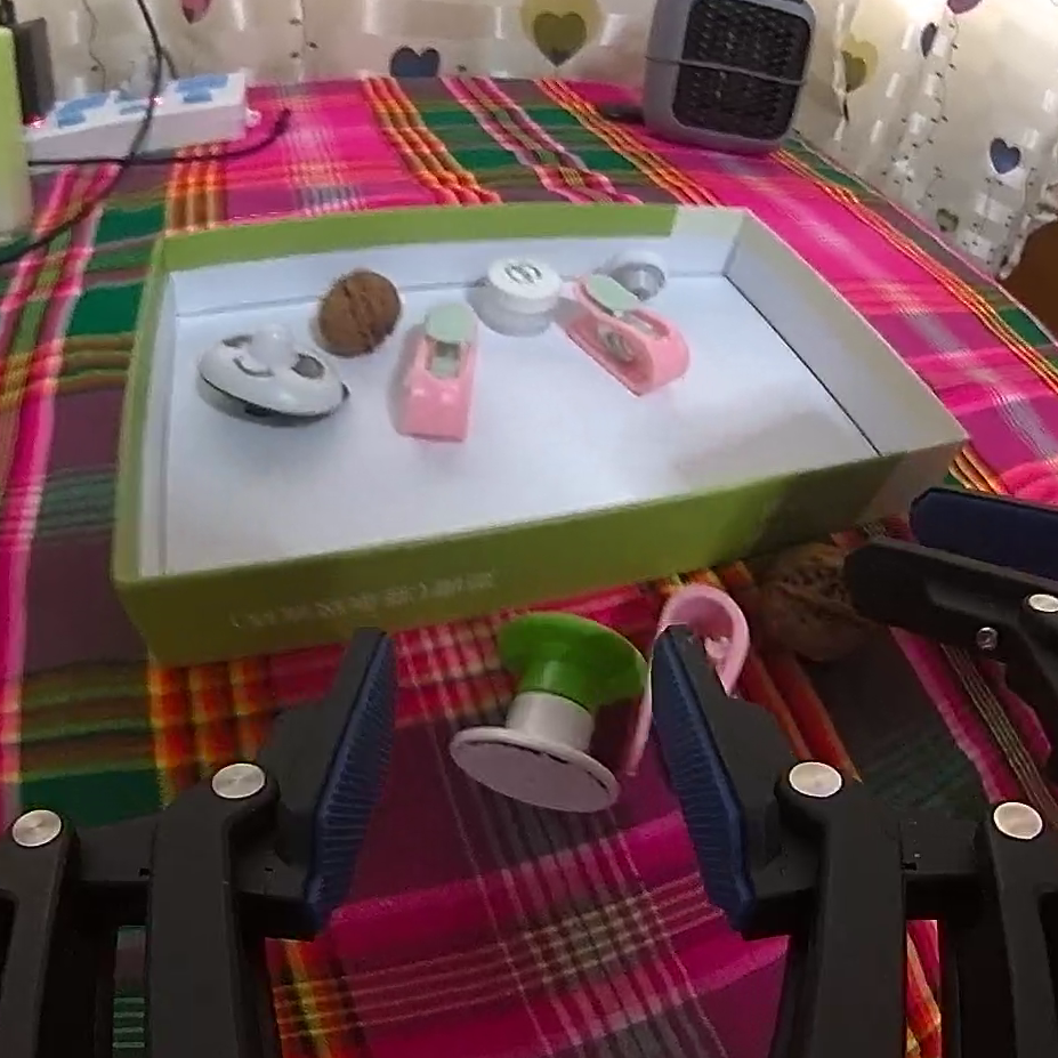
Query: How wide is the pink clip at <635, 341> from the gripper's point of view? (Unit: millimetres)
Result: ~25 mm
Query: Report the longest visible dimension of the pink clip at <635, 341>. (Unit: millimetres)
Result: ~47 mm
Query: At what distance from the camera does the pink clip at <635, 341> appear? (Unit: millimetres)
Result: ~226 mm
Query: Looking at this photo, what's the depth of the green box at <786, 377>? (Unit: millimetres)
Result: ~258 mm
